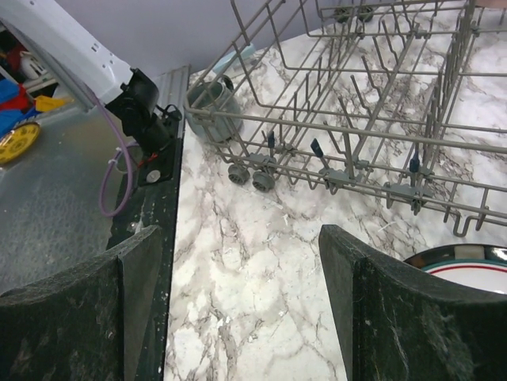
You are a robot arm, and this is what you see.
How far is the dish rack at (358, 119) from the end of the gripper fingers? In cm, please. Just the number.
42.4
